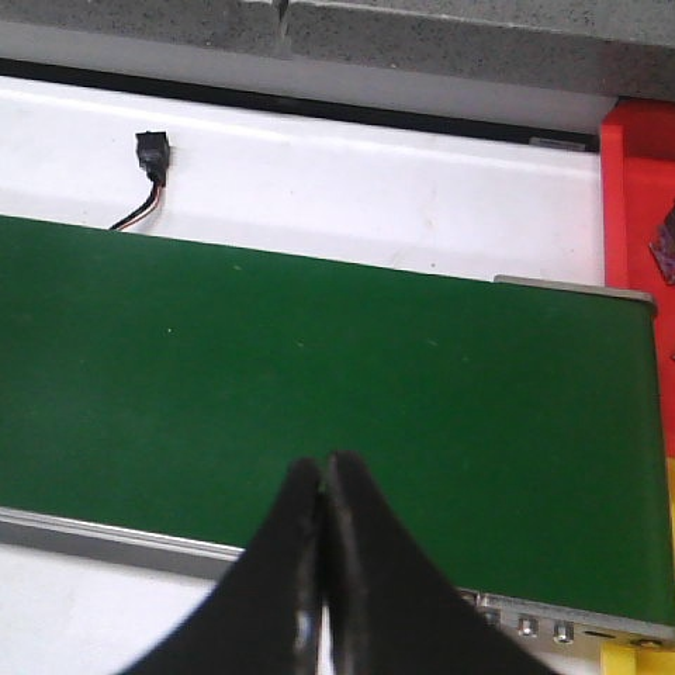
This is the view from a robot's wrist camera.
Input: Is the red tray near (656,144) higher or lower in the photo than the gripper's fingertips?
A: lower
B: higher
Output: B: higher
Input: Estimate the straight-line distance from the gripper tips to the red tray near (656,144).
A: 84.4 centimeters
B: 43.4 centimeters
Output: B: 43.4 centimeters
